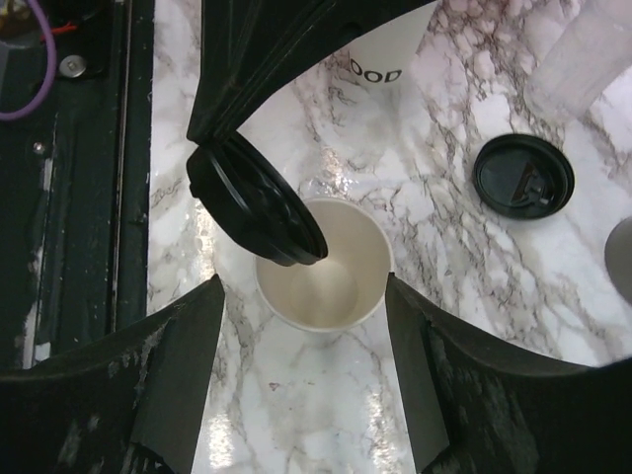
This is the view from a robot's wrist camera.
Input: What distance is the cup near (330, 295) from the camera at?
A. 19 inches B. 14 inches C. 27 inches D. 38 inches
Output: B. 14 inches
Input: how far away is the lid near (523, 178) from the camera in this shot
A. 29 inches B. 58 inches C. 15 inches D. 8 inches
Output: C. 15 inches
Input: How wide does the lid near (523, 178) measure?
A. 6 inches B. 4 inches
Output: B. 4 inches
